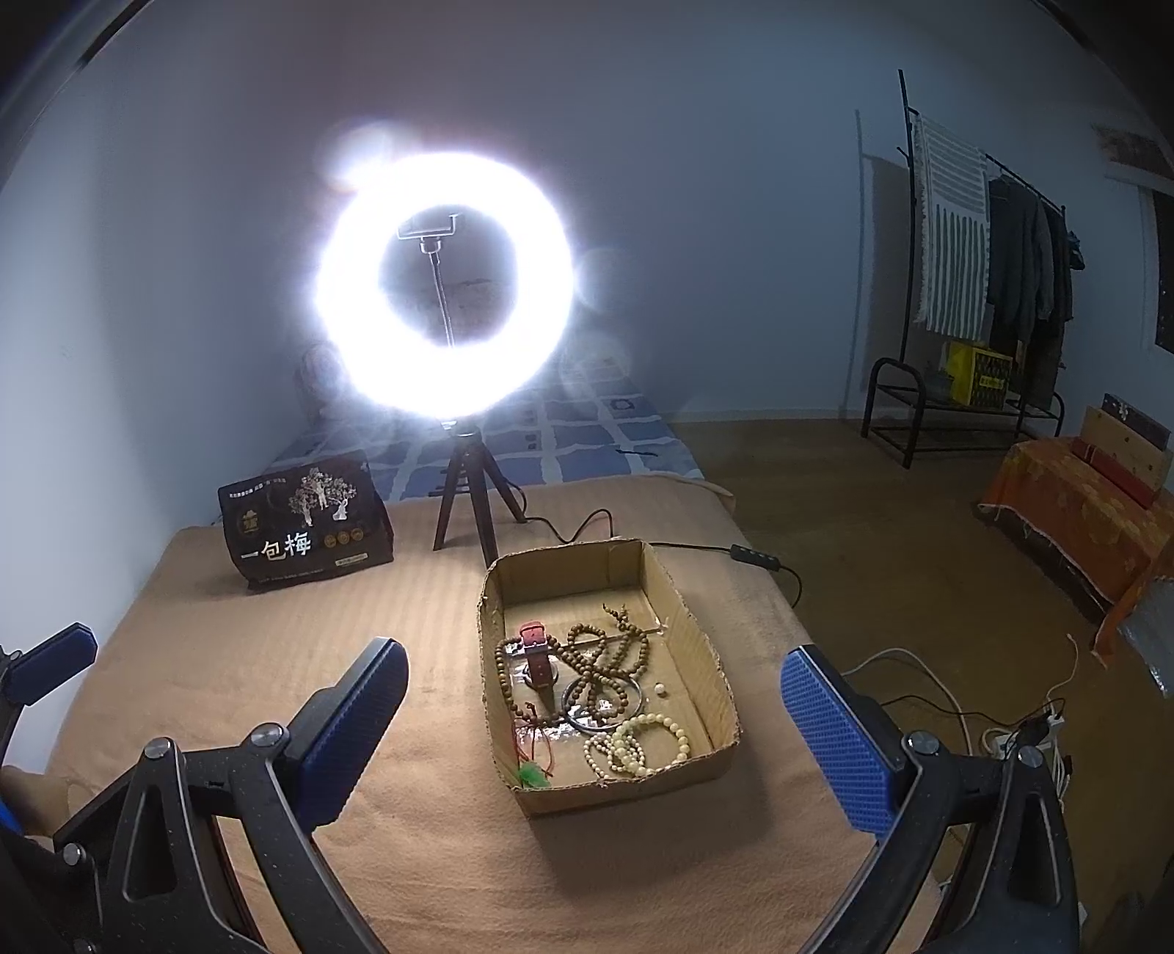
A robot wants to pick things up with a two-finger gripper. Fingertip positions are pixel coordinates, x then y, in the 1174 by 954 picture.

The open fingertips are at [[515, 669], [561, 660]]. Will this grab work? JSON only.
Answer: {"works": true}

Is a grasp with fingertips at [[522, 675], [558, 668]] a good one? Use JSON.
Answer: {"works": true}

